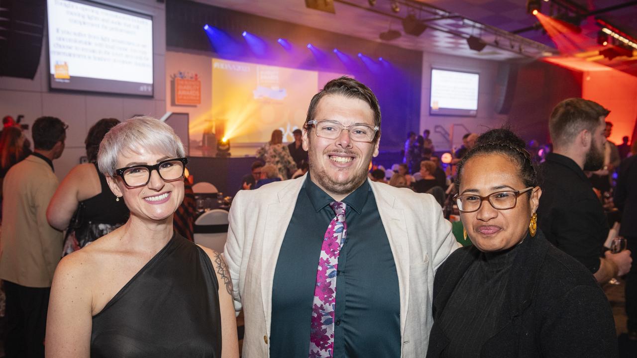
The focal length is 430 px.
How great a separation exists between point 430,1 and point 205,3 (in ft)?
15.8

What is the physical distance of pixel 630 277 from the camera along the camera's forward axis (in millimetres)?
3943

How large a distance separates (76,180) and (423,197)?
2103mm

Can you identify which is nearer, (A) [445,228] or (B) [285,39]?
(A) [445,228]

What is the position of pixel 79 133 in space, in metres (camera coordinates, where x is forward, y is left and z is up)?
(7.38, 4.13, 0.79)

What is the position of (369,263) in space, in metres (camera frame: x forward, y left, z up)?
(1.62, -0.19, -0.32)

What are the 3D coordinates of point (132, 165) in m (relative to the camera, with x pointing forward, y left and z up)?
(1.36, 0.59, 0.04)

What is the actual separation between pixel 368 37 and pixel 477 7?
4304mm

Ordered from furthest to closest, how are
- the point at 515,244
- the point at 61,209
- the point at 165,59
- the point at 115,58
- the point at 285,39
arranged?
the point at 285,39 → the point at 165,59 → the point at 115,58 → the point at 61,209 → the point at 515,244

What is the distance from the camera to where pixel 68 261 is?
1272mm

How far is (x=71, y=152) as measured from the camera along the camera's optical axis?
23.9ft

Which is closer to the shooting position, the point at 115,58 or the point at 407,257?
the point at 407,257

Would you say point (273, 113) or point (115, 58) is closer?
point (115, 58)

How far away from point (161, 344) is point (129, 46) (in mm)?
7374

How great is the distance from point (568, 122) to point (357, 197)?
1.50 meters

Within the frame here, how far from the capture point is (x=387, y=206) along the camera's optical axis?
1.75 metres

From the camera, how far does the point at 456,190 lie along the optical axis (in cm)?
154

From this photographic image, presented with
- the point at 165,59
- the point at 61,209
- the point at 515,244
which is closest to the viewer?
the point at 515,244

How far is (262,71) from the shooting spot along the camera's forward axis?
1081 cm

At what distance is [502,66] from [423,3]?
369 inches

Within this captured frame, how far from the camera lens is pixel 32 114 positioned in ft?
21.8

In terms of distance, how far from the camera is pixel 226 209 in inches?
205

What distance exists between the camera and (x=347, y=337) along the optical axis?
1.54 metres
